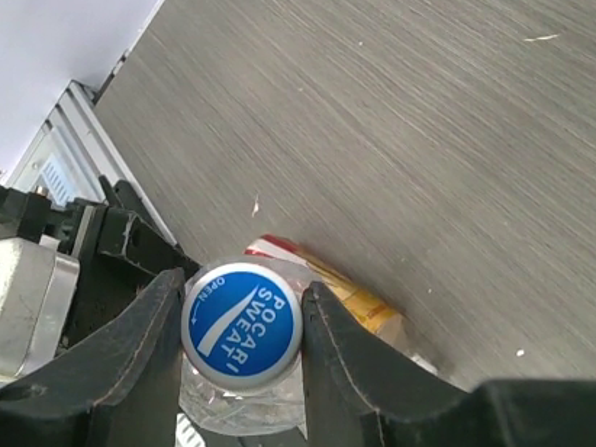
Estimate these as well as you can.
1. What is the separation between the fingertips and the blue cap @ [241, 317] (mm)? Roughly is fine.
17 mm
